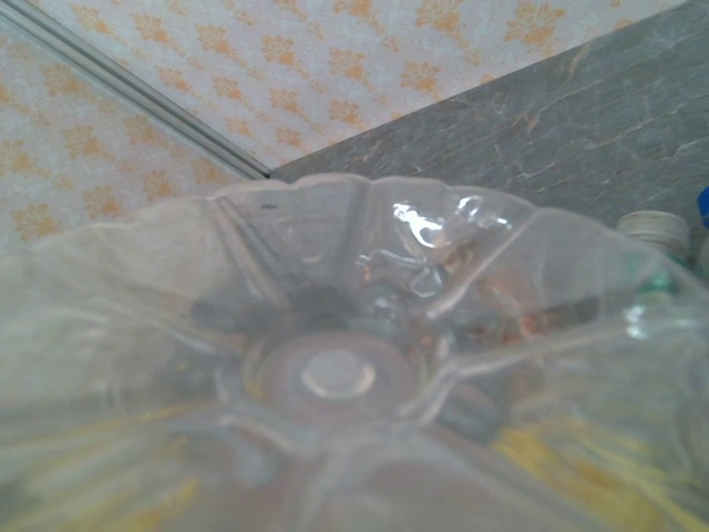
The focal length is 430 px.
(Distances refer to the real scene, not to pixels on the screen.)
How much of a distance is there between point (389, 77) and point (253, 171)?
0.39m

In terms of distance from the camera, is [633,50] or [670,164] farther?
[633,50]

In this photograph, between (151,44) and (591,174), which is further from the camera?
(151,44)

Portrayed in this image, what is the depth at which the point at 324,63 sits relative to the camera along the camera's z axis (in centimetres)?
55.8

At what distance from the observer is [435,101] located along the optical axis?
550mm

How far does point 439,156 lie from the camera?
498mm

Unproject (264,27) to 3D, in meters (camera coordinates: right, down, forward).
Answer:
(-0.117, -0.290, 0.530)

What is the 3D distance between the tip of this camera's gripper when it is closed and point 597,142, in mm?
365

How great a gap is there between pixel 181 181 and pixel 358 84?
1.241 ft

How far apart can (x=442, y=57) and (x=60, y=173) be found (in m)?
0.57

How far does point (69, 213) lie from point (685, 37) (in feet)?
2.52

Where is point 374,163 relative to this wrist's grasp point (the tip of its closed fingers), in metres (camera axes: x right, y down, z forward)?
(0.021, -0.169, 0.491)

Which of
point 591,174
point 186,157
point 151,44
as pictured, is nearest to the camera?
point 591,174

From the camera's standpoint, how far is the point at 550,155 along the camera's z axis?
39.3cm

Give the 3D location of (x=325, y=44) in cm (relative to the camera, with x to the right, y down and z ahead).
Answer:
(-4.1, -26.7, 52.8)

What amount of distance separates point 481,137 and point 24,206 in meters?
0.62

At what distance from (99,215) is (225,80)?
28.8 cm

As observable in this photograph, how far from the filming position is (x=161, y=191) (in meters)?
0.74

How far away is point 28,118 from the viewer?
61.6 centimetres

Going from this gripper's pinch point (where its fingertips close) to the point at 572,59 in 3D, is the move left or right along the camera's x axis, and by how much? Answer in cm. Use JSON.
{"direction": "right", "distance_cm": 21.0}

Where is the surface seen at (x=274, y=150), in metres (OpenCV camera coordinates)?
(-0.154, -0.204, 0.787)

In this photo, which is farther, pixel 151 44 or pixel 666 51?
pixel 151 44

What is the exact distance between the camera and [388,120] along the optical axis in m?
0.61

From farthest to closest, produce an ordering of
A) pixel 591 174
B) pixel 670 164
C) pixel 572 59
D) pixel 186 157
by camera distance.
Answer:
pixel 186 157 > pixel 572 59 > pixel 591 174 > pixel 670 164

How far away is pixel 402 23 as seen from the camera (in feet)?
1.54

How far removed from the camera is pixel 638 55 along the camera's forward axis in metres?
0.37
